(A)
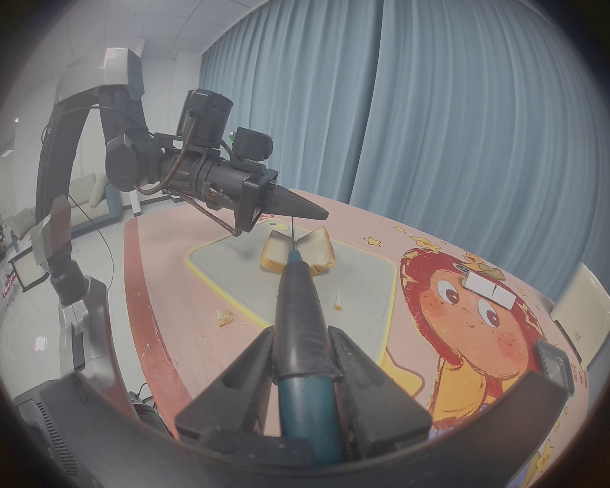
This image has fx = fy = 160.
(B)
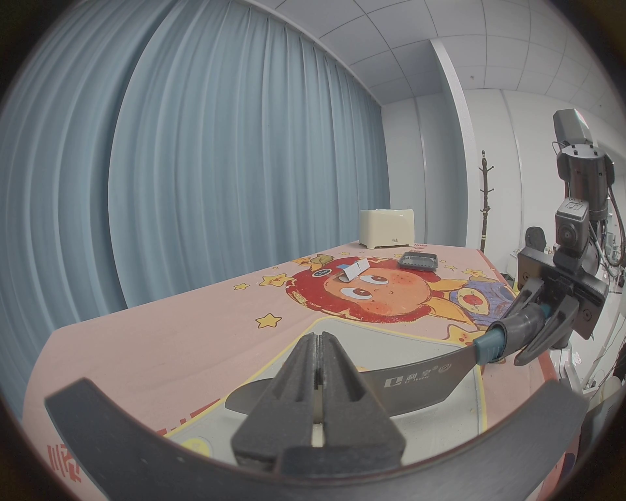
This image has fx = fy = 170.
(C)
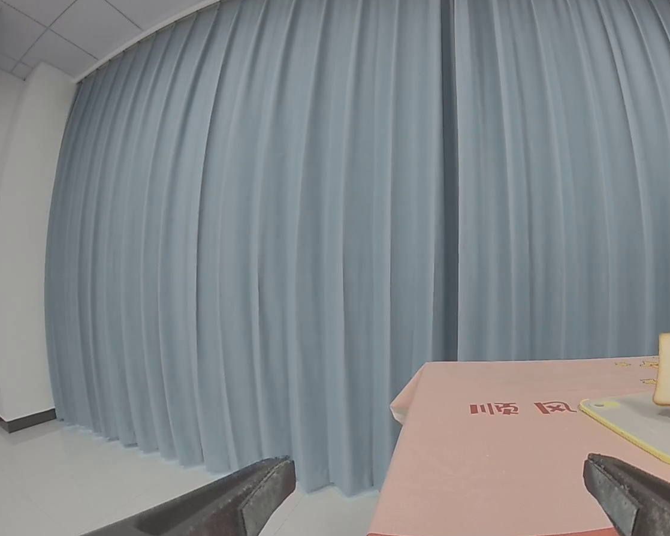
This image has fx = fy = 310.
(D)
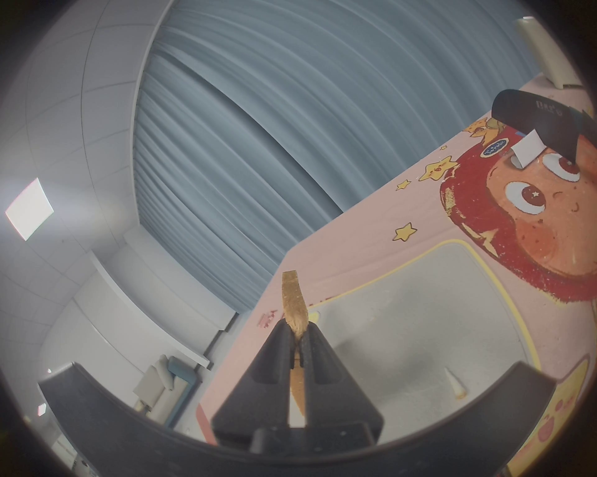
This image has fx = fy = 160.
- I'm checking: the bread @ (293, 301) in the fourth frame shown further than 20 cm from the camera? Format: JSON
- {"value": false}
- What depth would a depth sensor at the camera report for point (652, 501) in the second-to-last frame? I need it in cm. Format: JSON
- {"value_cm": 3.6}
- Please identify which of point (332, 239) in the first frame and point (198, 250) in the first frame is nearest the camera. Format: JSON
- {"value": "point (198, 250) in the first frame"}
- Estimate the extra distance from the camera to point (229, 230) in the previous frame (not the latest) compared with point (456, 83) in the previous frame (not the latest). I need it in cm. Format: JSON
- {"value_cm": 32.8}
